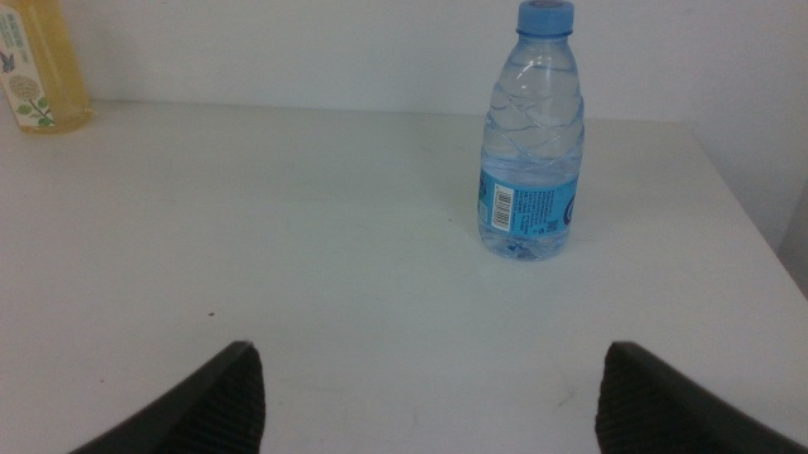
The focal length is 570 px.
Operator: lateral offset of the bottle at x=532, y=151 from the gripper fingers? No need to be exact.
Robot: right 3 inches
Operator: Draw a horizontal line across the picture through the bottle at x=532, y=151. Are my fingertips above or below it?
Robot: below
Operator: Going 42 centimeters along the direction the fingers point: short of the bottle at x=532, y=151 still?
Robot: no
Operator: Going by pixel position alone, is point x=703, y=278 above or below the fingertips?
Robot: above
